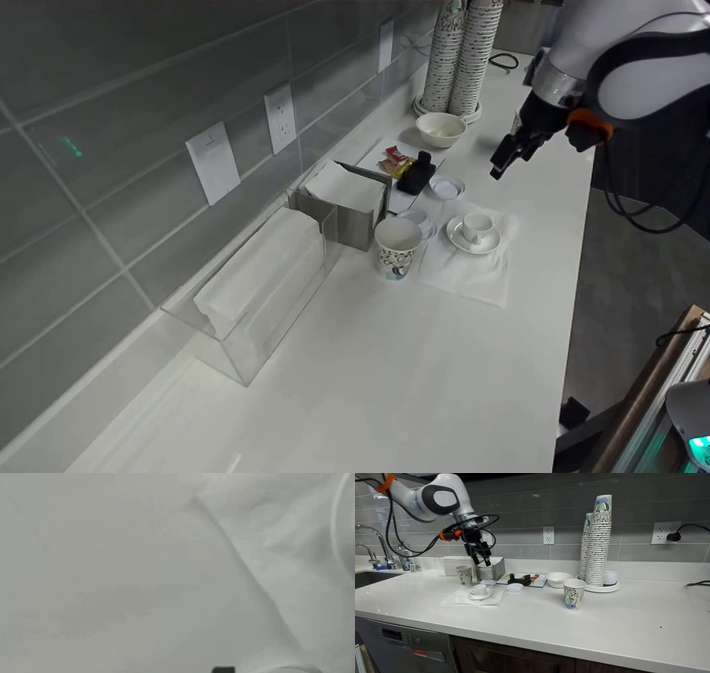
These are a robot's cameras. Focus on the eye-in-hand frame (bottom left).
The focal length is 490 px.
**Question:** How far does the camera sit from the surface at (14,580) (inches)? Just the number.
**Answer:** 14.9

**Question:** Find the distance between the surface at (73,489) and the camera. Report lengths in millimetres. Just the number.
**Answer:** 338

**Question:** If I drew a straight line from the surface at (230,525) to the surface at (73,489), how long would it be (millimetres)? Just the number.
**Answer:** 101

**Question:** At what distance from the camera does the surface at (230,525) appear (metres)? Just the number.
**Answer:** 0.319

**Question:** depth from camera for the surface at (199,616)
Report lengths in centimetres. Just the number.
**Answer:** 35.3

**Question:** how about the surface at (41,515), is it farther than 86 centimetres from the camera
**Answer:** No

